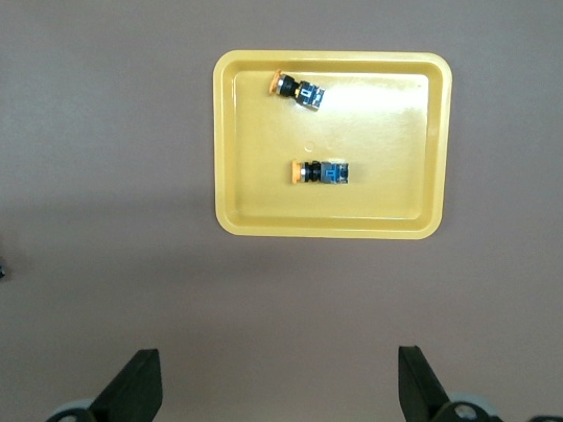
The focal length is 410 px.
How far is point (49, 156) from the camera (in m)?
0.62
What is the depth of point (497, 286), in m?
0.63
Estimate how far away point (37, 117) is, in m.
0.61
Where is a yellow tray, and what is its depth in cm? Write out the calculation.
Position in the image: (379, 121)
Edge pixels: (214, 142), (446, 146)
Size in pixels = √((446 − 214)² + (146 − 142)²) = 232 px
True size ≈ 33.3 cm
Distance = focal length × true size ÷ size in pixels = 410 × 33.3 ÷ 232 = 58.8 cm
